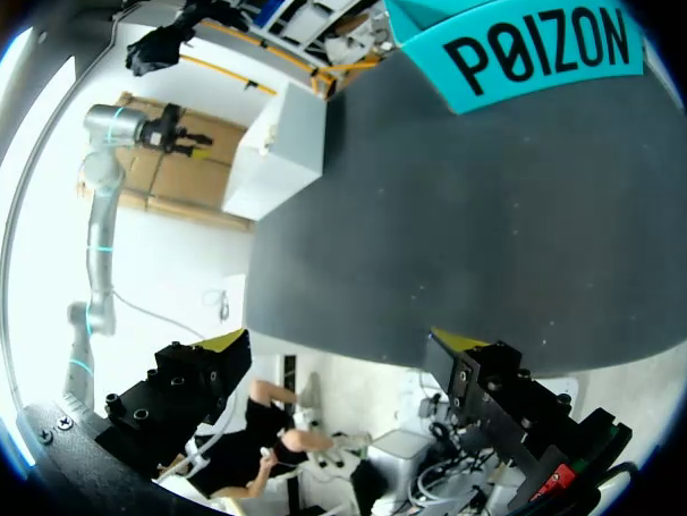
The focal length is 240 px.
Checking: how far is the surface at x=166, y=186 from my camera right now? 1149 mm
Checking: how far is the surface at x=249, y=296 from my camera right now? 753 mm
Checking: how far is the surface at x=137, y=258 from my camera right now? 1084 mm
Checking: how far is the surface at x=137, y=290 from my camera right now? 1062 mm
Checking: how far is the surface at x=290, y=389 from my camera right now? 1693 mm
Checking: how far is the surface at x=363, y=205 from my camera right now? 425 mm
